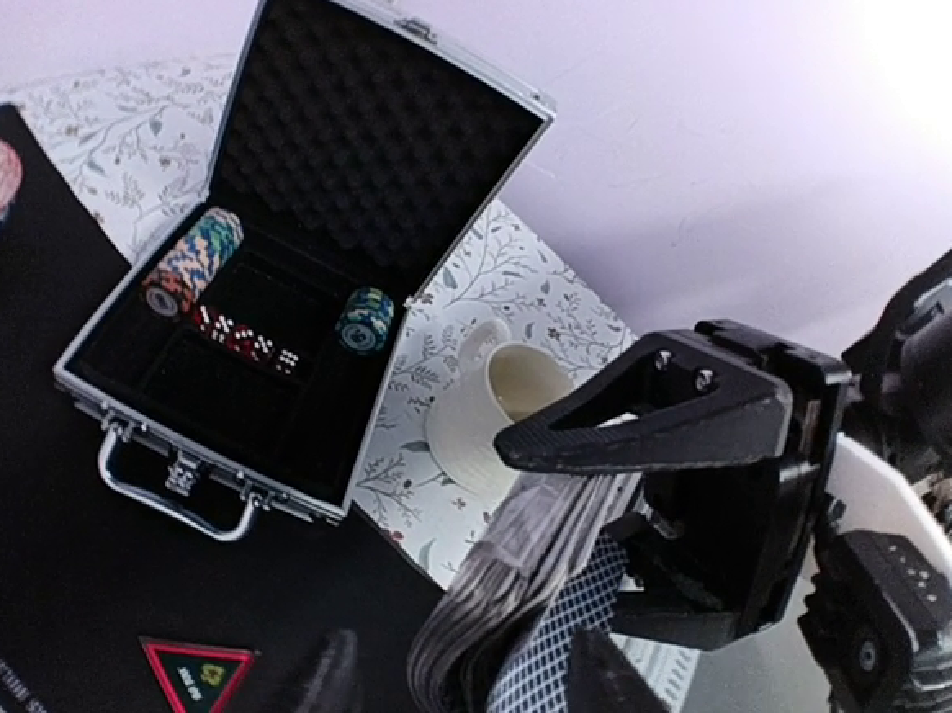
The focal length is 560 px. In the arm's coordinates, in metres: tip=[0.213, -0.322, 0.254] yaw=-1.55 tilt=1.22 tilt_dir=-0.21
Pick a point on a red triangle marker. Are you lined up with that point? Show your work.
Red triangle marker: at (198, 677)
Where the gripper would land if lowered straight down: (446, 660)
Error right in the image ≈ -0.022 m
Error up in the image ≈ 0.016 m (measured parallel to the ground, though from here the point appears below the landing spot)
Image right, in the arm's axes = (cos(yaw), sin(yaw)) = (cos(-1.55), sin(-1.55)) = (0.021, -1.000)
Image up, in the arm's axes = (-sin(yaw), cos(yaw)) = (1.000, 0.021)
Move = error right · image right + error up · image up = -0.022 · (0.021, -1.000) + 0.016 · (1.000, 0.021) = (0.016, 0.022) m
New position = tip + move = (0.213, -0.322) + (0.016, 0.022) = (0.229, -0.300) m
Length of the move = √(0.016² + 0.022²) = 0.027 m
Lined up (within 0.02 m)? 0.027 ≥ 0.02, so no
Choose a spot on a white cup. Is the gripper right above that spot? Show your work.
White cup: at (511, 386)
Where the gripper would land if lowered straight down: (446, 660)
Error right in the image ≈ 0.161 m
Error up in the image ≈ 0.263 m
Image right, in the arm's axes = (cos(yaw), sin(yaw)) = (cos(-1.55), sin(-1.55)) = (0.021, -1.000)
Image up, in the arm's axes = (-sin(yaw), cos(yaw)) = (1.000, 0.021)
Move = error right · image right + error up · image up = 0.161 · (0.021, -1.000) + 0.263 · (1.000, 0.021) = (0.266, -0.155) m
New position = tip + move = (0.213, -0.322) + (0.266, -0.155) = (0.479, -0.477) m
Length of the move = √(0.266² + (-0.155)²) = 0.308 m
Lined up (within 0.02 m)? 0.308 ≥ 0.02, so no
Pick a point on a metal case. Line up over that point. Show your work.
Metal case: at (126, 424)
Where the gripper would land if lowered straight down: (446, 660)
Error right in the image ≈ -0.099 m
Error up in the image ≈ 0.143 m
Image right, in the arm's axes = (cos(yaw), sin(yaw)) = (cos(-1.55), sin(-1.55)) = (0.021, -1.000)
Image up, in the arm's axes = (-sin(yaw), cos(yaw)) = (1.000, 0.021)
Move = error right · image right + error up · image up = -0.099 · (0.021, -1.000) + 0.143 · (1.000, 0.021) = (0.141, 0.102) m
New position = tip + move = (0.213, -0.322) + (0.141, 0.102) = (0.354, -0.220) m
Length of the move = √(0.141² + 0.102²) = 0.174 m
Already lined up (within 0.02 m)? 0.174 ≥ 0.02, so no
